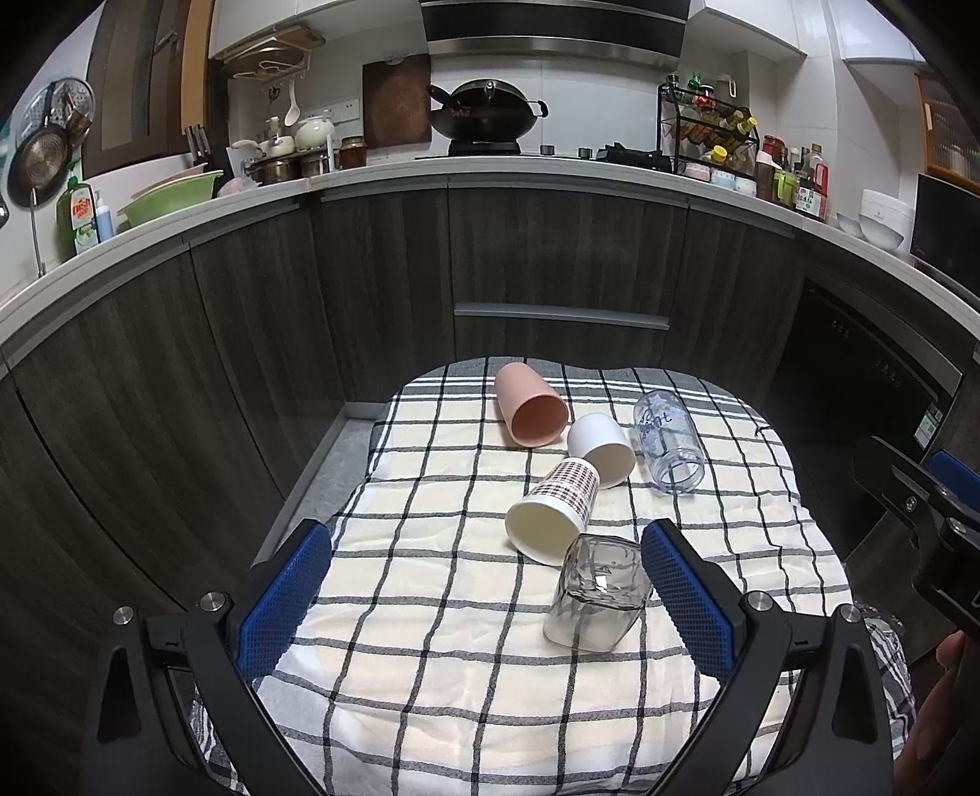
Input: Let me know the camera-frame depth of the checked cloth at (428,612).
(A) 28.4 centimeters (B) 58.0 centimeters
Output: A
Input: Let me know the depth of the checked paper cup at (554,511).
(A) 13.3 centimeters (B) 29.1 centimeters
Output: B
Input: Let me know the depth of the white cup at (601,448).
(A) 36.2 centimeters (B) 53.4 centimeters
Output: A
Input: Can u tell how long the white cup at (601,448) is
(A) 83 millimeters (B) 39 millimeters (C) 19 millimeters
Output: A
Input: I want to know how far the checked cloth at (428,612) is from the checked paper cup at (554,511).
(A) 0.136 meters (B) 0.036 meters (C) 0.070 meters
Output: A
